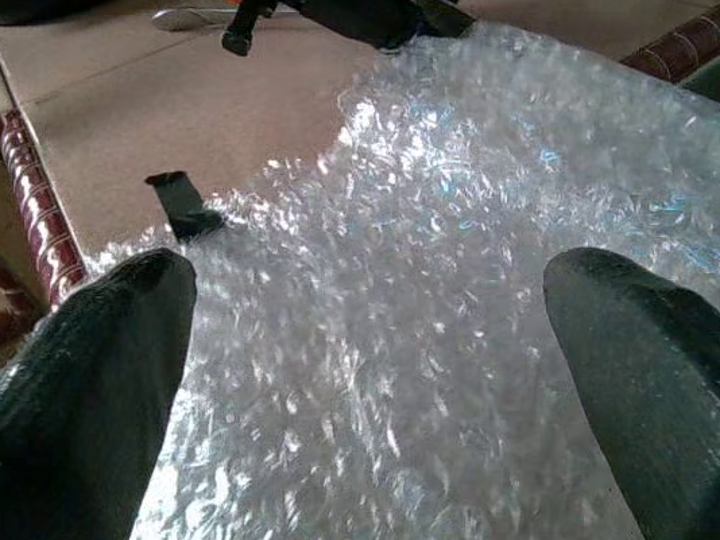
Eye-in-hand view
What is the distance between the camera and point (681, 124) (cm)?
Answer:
12.6 cm
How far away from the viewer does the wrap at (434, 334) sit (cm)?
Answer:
11.2 cm
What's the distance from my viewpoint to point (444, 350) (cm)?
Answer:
10.9 cm
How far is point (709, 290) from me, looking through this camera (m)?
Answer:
0.103 m
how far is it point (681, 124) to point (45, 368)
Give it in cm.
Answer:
13.7 cm
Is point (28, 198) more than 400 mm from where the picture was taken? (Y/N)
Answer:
N
